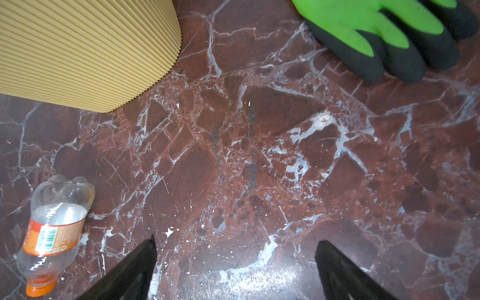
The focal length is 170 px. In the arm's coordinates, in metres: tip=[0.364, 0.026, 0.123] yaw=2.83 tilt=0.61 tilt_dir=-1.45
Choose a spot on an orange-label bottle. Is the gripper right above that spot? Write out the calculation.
Orange-label bottle: at (49, 240)
Spot straight below the gripper: (259, 203)
Gap right in the image ≈ -0.266 m
Gap up in the image ≈ -0.047 m
Image right, in the arm's axes = (cos(yaw), sin(yaw)) = (cos(2.83), sin(2.83)) = (-0.952, 0.307)
Image up, in the arm's axes = (-sin(yaw), cos(yaw)) = (-0.307, -0.952)
Move = gap right × image right + gap up × image up = -0.266 × (-0.952, 0.307) + (-0.047) × (-0.307, -0.952) = (0.268, -0.037) m
Target = tip + move = (0.364, 0.026) + (0.268, -0.037) = (0.632, -0.011) m
Distance to move = √(0.268² + (-0.037)²) = 0.271 m
Lined up (within 0.02 m)? 0.271 ≥ 0.02, so no
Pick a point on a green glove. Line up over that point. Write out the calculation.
Green glove: at (397, 34)
Spot straight below the gripper: (259, 203)
Gap right in the image ≈ 0.135 m
Gap up in the image ≈ 0.157 m
Image right, in the arm's axes = (cos(yaw), sin(yaw)) = (cos(2.83), sin(2.83)) = (-0.952, 0.307)
Image up, in the arm's axes = (-sin(yaw), cos(yaw)) = (-0.307, -0.952)
Move = gap right × image right + gap up × image up = 0.135 × (-0.952, 0.307) + 0.157 × (-0.307, -0.952) = (-0.177, -0.108) m
Target = tip + move = (0.364, 0.026) + (-0.177, -0.108) = (0.187, -0.082) m
Distance to move = √((-0.177)² + (-0.108)²) = 0.207 m
Lined up before moving (within 0.02 m)? 0.207 ≥ 0.02, so no
